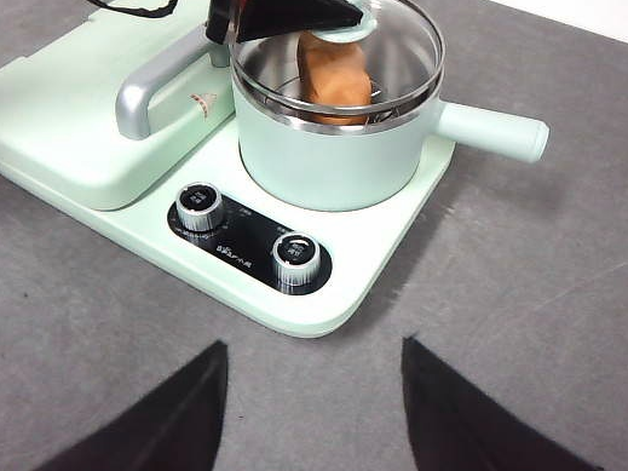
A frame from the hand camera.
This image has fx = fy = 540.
Quick one: the orange-brown potato at (334, 70) or point (626, 1), which is farther out from the camera?
a: the orange-brown potato at (334, 70)
b: point (626, 1)

b

Point (27, 442): more than 77 cm from the lens or not?
a: No
b: Yes

a

What distance separates point (359, 448) from the camera?
a: 36.7 cm
b: 55.8 cm

a

Can you tell if point (62, 90) is closer to the camera than point (364, 402)?
a: No
b: Yes

a

What's the spatial distance between the orange-brown potato at (334, 70) and point (27, 442)?
a: 32.8 cm
b: 20.0 cm

a

Tell me how far into the scene point (381, 156) sits, measured from the camera.
a: 83.0 cm
b: 38.3 cm

b

